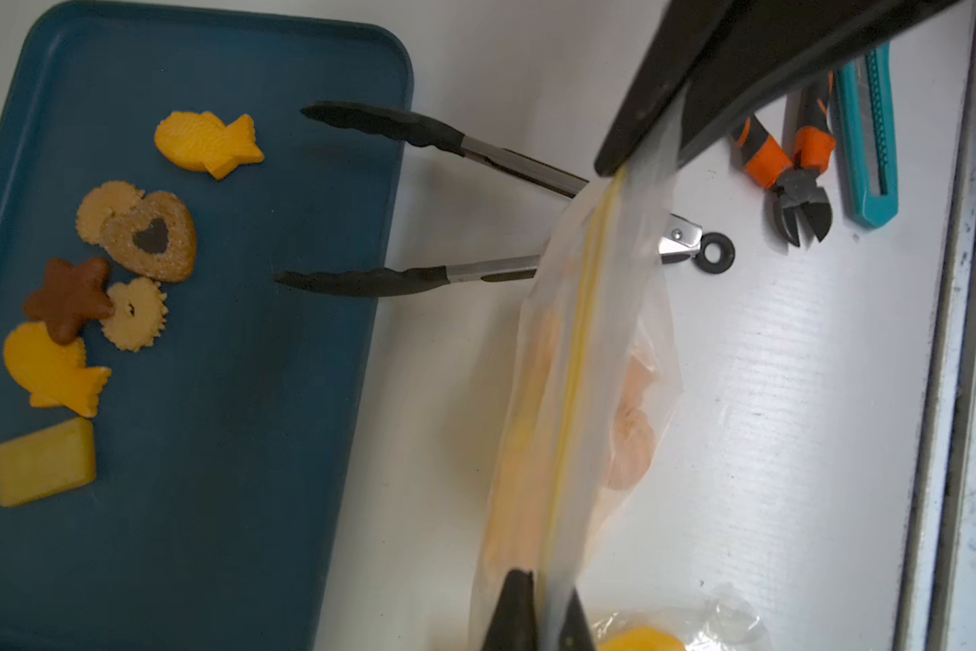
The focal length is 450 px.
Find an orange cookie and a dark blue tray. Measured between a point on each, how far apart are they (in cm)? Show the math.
Orange cookie: at (150, 240), depth: about 27.0 cm
Dark blue tray: at (146, 584), depth: about 25.8 cm
Gap across the image: about 18.6 cm
Depth gap = 27.0 - 25.8 = 1.2 cm
Total distance = sqrt(gap across the image^2 + depth gap^2) = sqrt(18.6^2 + 1.2^2) = 18.6 cm
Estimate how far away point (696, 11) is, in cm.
8.6
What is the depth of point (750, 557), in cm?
24.4
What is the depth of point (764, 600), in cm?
24.1
